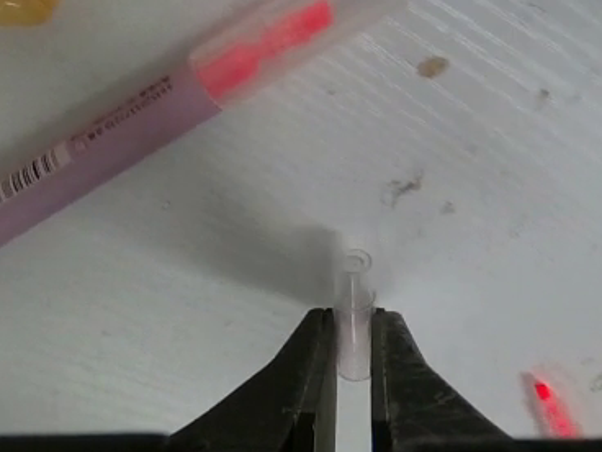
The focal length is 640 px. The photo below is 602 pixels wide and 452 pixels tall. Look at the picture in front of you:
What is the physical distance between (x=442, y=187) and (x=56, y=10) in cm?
8.1

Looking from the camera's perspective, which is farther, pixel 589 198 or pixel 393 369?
pixel 589 198

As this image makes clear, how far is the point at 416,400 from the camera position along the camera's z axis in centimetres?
8.8

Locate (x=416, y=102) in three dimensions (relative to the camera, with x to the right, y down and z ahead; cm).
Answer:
(2.3, -2.5, 12.7)

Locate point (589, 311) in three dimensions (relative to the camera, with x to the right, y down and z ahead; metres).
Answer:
(0.075, 0.022, 0.157)

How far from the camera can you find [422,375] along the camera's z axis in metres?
0.099

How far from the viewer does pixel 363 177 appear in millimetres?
136

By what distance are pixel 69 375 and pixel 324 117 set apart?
92mm

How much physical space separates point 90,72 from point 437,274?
0.278ft

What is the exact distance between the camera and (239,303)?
15.3cm

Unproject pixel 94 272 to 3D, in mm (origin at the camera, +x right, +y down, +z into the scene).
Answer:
(-45, 10, 148)

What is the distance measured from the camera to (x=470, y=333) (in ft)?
0.525

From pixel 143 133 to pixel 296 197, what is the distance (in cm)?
3.4

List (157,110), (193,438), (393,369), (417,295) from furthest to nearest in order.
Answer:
(417,295) → (157,110) → (393,369) → (193,438)

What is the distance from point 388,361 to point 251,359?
0.213 feet

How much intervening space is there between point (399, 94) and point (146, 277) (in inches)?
2.73

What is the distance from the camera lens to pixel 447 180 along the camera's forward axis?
0.136 m

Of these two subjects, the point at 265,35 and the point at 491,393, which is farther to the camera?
the point at 491,393

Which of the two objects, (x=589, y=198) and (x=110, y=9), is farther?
(x=589, y=198)

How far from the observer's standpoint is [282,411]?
0.282 feet

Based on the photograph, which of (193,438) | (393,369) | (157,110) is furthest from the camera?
(157,110)

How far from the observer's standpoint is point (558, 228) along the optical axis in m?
0.143

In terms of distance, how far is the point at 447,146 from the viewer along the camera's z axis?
13.2cm
